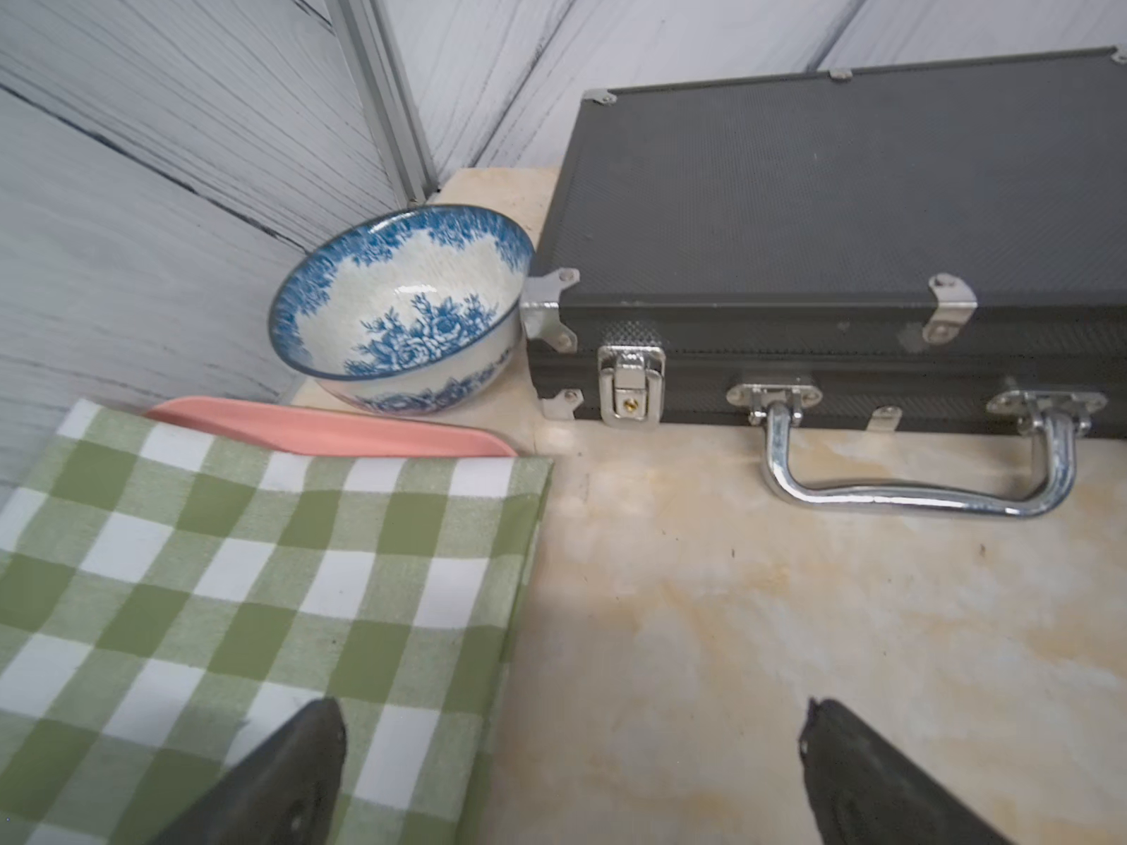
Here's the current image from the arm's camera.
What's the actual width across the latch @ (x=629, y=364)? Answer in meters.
0.024 m
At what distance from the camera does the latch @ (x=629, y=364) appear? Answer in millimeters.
174 mm
